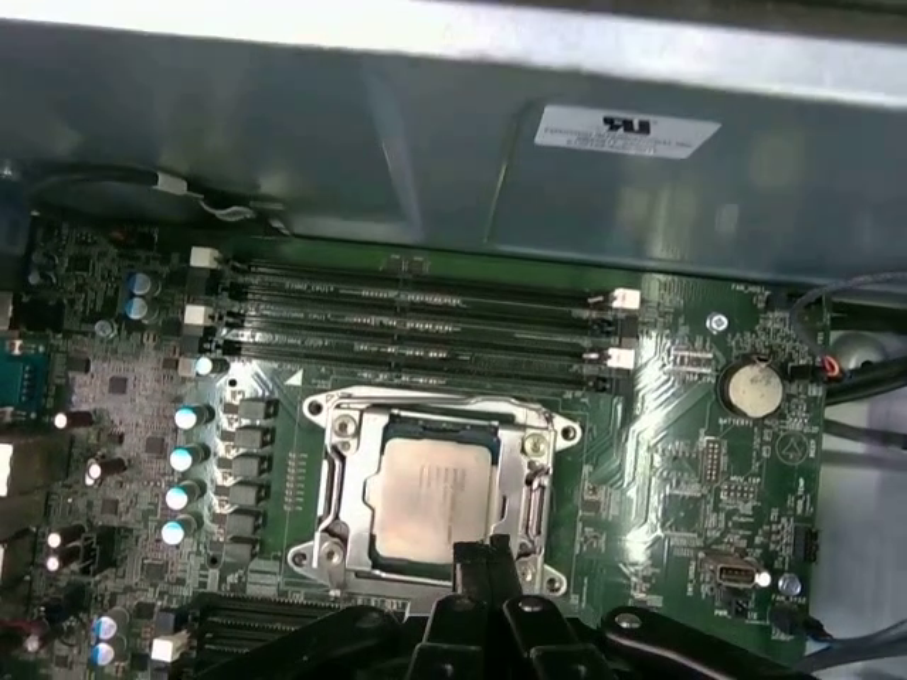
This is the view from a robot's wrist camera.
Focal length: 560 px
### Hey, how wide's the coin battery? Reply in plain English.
Side to side, the width of the coin battery is about 2.4 cm.

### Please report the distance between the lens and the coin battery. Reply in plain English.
Along the camera's viewing axis, the coin battery is 20.4 cm out.

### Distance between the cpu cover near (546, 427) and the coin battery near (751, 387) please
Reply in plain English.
The vector from the cpu cover to the coin battery has a length of 7.7 cm.

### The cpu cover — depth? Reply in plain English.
The distance between the lens and the cpu cover is 20.5 cm.

